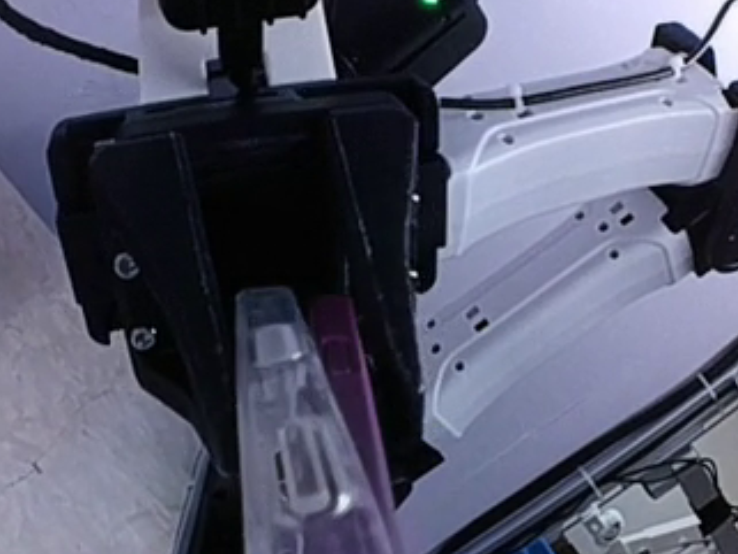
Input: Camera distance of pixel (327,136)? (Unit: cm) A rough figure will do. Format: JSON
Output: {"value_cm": 18}
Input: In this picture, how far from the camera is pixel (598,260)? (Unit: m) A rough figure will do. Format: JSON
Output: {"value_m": 0.53}
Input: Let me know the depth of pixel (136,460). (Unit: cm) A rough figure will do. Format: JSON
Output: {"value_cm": 47}
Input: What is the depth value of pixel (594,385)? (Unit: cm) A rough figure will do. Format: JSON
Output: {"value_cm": 74}
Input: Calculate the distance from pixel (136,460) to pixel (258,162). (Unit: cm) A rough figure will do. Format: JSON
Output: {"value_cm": 33}
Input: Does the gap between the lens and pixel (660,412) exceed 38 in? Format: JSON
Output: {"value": false}
